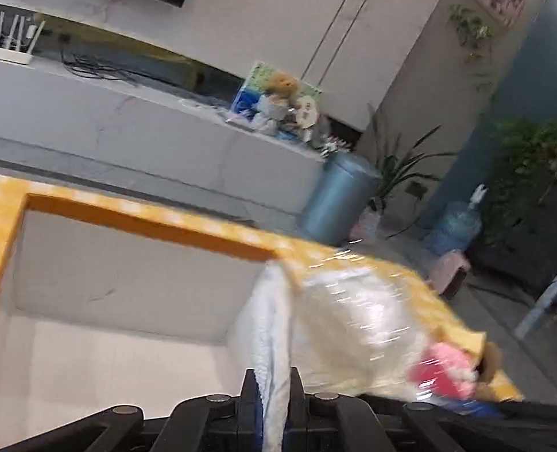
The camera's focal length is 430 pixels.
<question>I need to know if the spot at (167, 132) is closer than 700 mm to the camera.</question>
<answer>nope</answer>
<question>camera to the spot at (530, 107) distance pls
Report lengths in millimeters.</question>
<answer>2651 mm</answer>
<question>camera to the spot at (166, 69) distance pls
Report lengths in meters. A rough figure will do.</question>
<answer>1.79 m</answer>
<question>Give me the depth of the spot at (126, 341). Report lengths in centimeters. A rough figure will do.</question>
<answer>34 cm</answer>
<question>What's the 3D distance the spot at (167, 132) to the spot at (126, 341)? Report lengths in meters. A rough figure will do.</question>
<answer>1.46 m</answer>
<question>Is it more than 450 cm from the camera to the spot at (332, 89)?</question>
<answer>nope</answer>
